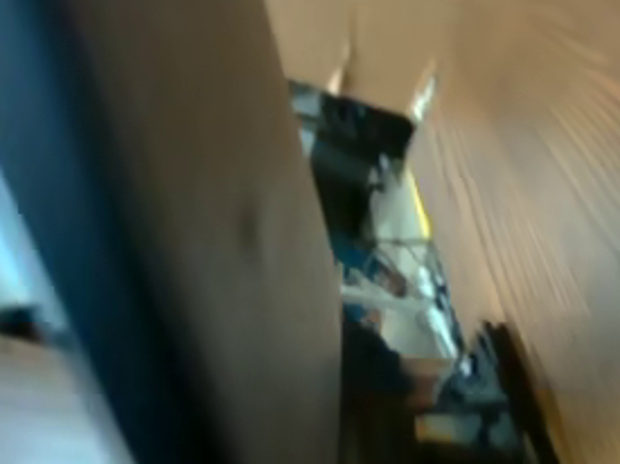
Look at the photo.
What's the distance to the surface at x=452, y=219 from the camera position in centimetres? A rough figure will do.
71 centimetres
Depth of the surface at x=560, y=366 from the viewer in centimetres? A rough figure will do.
46 centimetres
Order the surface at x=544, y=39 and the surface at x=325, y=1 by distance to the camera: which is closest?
the surface at x=544, y=39
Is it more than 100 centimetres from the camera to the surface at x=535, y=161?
no
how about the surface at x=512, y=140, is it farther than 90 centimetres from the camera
no
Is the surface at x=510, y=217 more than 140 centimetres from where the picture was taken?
no
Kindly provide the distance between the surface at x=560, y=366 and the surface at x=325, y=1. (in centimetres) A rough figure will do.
56 centimetres
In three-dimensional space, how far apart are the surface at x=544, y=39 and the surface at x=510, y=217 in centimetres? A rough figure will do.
16 centimetres
